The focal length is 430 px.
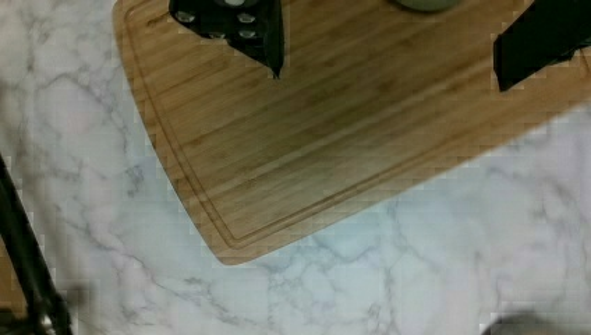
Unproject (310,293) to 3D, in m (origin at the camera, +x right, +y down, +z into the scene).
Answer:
(0.008, 0.125, 0.410)

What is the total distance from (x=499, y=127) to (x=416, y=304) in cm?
18.2

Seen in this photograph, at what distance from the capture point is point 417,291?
40.4 centimetres

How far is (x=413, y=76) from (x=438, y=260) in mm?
175

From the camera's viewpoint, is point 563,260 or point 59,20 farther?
point 59,20

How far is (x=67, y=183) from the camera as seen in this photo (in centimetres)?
43.7

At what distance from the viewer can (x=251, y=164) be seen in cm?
41.2

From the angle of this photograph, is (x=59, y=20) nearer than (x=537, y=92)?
No

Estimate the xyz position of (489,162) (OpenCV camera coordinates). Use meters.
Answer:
(0.179, 0.000, 0.410)

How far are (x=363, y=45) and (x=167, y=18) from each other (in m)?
0.195

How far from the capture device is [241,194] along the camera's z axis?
0.409 m

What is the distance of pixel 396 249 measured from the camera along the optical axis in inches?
16.10

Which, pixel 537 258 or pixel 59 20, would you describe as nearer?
pixel 537 258

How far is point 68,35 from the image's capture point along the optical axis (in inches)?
17.73

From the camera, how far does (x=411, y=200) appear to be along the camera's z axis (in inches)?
16.22

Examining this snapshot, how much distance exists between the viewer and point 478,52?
15.93 inches

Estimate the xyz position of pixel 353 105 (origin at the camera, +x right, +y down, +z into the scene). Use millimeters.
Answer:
(49, -55, 412)

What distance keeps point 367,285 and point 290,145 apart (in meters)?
0.151

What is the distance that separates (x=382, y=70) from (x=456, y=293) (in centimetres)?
22.1

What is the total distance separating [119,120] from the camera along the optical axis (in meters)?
0.439

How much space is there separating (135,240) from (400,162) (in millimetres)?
269
